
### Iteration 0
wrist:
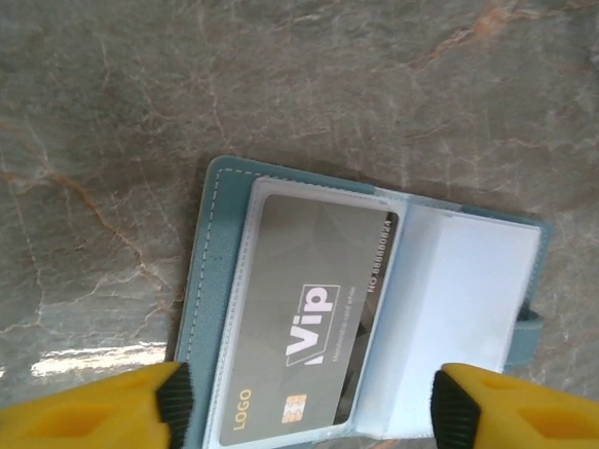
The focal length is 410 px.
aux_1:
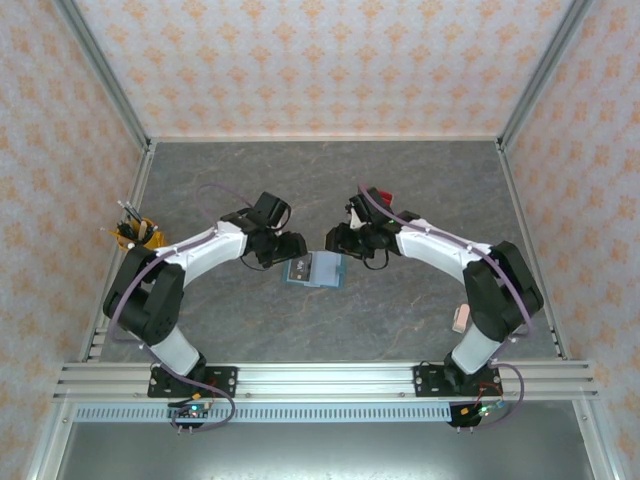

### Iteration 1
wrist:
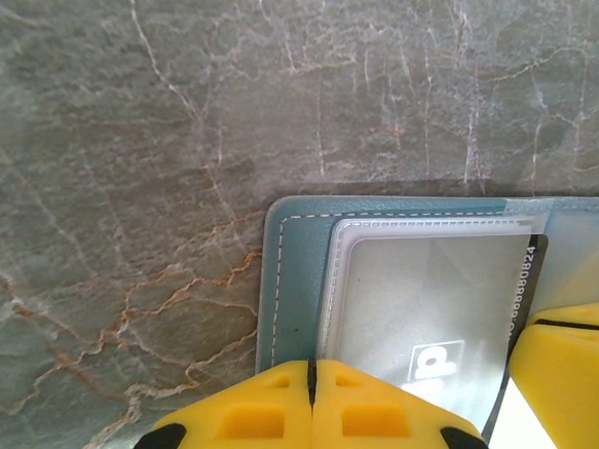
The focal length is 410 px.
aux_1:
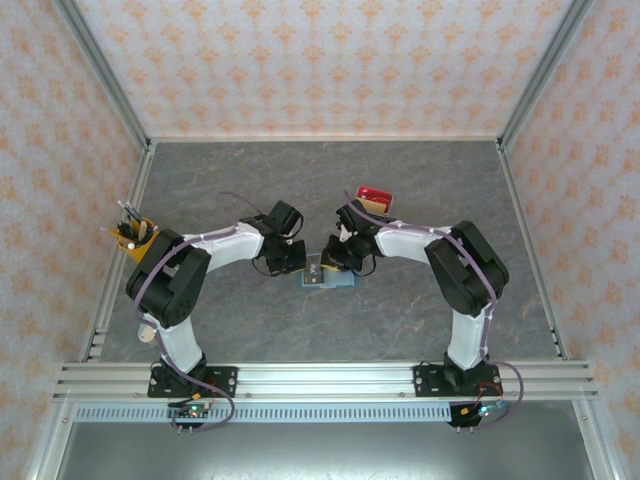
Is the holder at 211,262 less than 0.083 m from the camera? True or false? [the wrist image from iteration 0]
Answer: false
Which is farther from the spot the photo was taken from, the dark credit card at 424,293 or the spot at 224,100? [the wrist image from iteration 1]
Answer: the dark credit card at 424,293
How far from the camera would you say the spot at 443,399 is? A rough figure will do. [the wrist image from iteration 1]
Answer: 0.11 m
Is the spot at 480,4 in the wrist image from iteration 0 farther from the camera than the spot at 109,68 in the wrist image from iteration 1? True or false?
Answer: true
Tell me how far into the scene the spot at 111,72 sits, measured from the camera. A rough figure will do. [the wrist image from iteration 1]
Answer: 0.06 m
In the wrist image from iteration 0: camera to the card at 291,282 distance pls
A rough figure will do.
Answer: 0.13 m
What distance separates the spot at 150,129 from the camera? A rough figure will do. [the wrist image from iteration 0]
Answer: 0.11 m
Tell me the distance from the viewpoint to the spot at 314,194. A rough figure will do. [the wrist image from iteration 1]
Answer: 0.08 m
